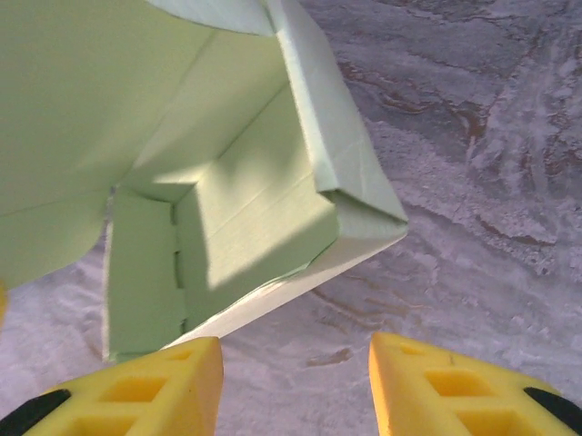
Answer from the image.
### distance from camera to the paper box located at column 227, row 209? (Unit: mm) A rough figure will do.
190

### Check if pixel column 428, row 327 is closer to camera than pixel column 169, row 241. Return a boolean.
True

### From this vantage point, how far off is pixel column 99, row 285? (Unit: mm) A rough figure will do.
226

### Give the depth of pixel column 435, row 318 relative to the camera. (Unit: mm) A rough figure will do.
180

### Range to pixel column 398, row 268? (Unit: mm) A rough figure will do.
195

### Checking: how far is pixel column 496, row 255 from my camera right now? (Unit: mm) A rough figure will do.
188

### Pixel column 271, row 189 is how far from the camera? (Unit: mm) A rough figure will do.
172

